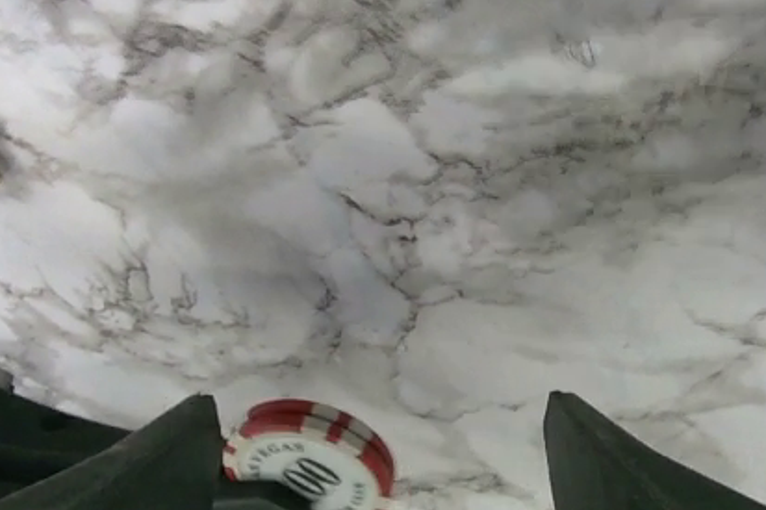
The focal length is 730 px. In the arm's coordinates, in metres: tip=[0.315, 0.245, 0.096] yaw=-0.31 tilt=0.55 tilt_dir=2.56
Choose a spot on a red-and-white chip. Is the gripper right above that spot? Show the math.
Red-and-white chip: at (306, 446)
Spot straight below the gripper: (537, 216)
Error right in the image ≈ -0.016 m
Error up in the image ≈ -0.013 m
Image right, in the arm's axes = (cos(yaw), sin(yaw)) = (cos(-0.31), sin(-0.31)) = (0.952, -0.305)
Image up, in the arm's axes = (-sin(yaw), cos(yaw)) = (0.305, 0.952)
Move = error right × image right + error up × image up = -0.016 × (0.952, -0.305) + (-0.013) × (0.305, 0.952) = (-0.019, -0.007) m
Goal = tip + move = (0.315, 0.245) + (-0.019, -0.007) = (0.296, 0.238) m
Length of the move = √((-0.019)² + (-0.007)²) = 0.02025 m
Lined up (within 0.02 m)? 0.02025 ≥ 0.02, so no
